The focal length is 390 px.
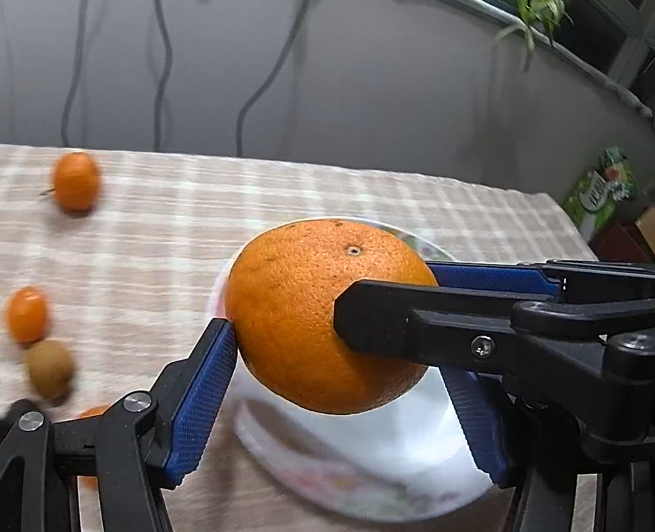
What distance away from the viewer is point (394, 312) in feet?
0.299

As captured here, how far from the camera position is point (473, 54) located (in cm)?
46.6

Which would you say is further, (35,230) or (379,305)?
(35,230)

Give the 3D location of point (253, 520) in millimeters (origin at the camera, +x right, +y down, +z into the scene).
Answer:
(-32, 111, 140)

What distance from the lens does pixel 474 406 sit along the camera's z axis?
82mm

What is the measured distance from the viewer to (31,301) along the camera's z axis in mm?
151

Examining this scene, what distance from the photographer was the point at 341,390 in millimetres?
105

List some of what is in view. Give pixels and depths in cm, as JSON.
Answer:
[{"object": "brown fruit", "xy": [50, 372], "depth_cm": 13.5}, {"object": "big orange", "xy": [325, 316], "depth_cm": 10.4}, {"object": "tangerine", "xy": [75, 181], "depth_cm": 20.1}, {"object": "checked tablecloth", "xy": [155, 246], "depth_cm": 22.5}, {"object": "kumquat", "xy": [26, 313], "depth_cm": 14.7}]

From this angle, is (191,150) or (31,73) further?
(191,150)

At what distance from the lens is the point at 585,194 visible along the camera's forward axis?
740 millimetres

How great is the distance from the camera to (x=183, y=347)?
189 millimetres

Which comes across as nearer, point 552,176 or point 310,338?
point 310,338

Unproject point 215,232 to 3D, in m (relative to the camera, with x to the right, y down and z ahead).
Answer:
(-0.074, -0.021, 0.249)

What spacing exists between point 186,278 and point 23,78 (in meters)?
0.393

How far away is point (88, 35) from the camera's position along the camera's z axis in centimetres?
32.6

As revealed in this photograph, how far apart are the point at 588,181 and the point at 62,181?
939mm

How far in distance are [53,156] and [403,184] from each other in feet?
1.029

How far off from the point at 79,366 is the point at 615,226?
946 mm
